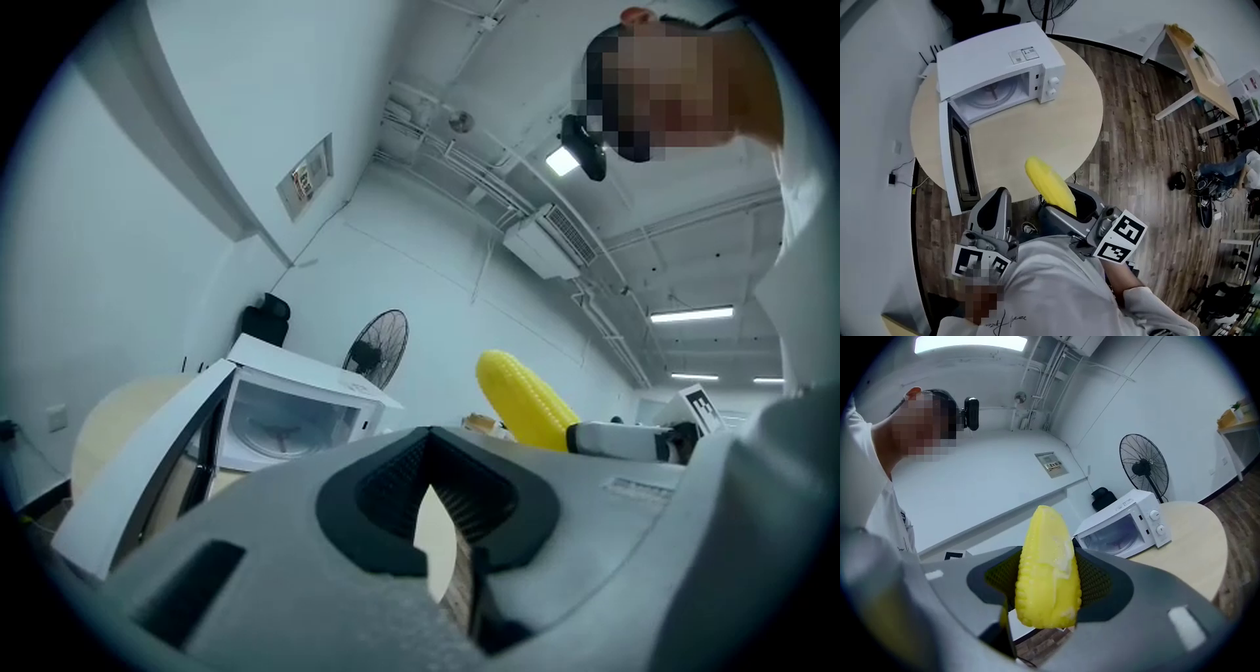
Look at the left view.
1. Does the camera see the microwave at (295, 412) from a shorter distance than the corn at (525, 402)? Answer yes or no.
no
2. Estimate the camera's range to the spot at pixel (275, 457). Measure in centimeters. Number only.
34.4
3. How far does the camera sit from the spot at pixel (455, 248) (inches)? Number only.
85.6
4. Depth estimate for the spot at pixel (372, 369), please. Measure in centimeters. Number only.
140.9
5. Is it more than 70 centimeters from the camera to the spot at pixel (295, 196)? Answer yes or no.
yes
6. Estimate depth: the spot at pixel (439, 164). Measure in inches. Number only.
71.4
